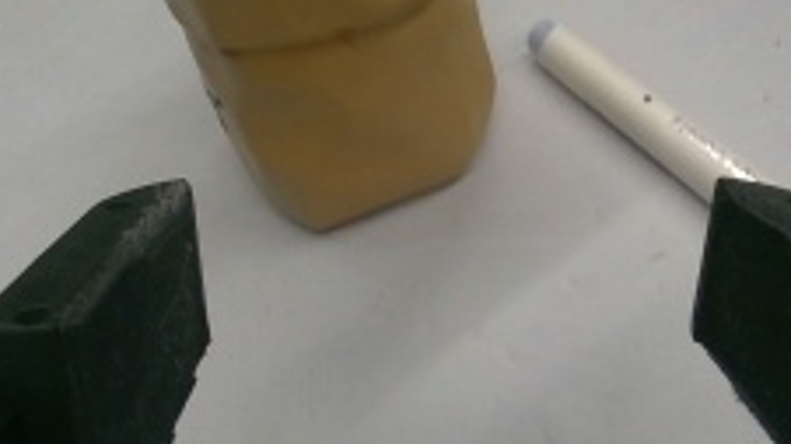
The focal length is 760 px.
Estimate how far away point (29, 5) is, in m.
0.306
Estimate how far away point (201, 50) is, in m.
0.162
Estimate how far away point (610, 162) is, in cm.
20.0
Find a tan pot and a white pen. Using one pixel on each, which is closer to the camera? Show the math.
Tan pot: at (334, 26), depth ~ 15.3 cm
White pen: at (628, 103), depth ~ 19.7 cm
Compare the depths: 15.3 < 19.7
Answer: tan pot
